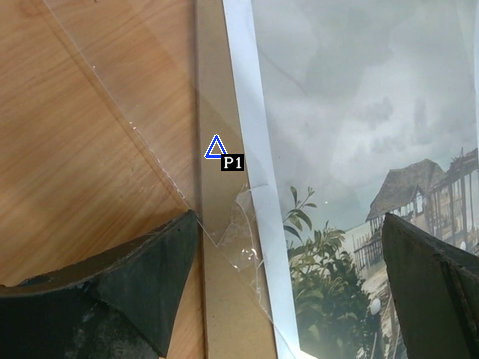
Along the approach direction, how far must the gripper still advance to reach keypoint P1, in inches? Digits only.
1.3
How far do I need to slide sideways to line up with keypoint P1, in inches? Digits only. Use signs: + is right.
-1.4
